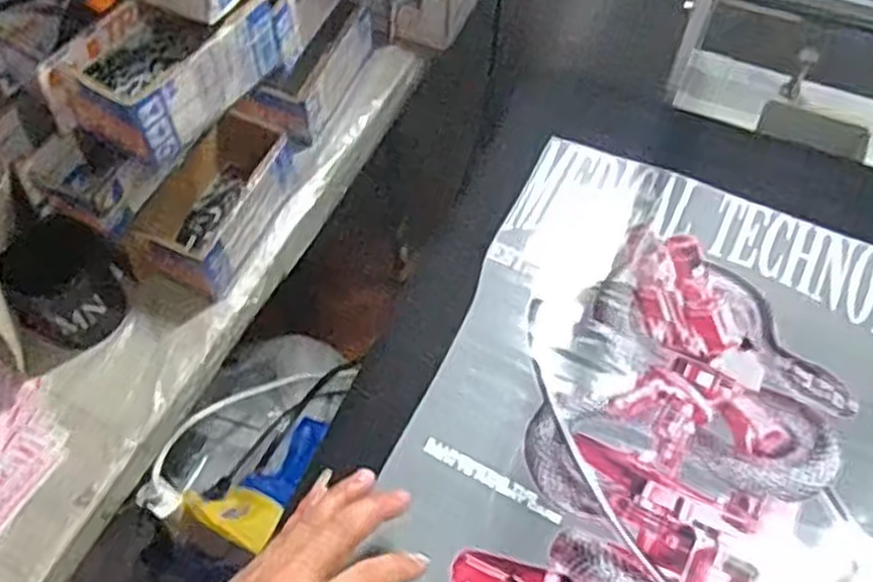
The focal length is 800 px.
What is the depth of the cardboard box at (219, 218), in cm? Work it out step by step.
Edges: (269, 128), (163, 278)
Physical size ≈ 17.4 cm
Apparent size = sqrt((269 - 163)^2 + (278 - 128)^2) = 184 px
Distance = focal length * physical size / apparent size = 800 * 17.4 / 184 = 75.7 cm
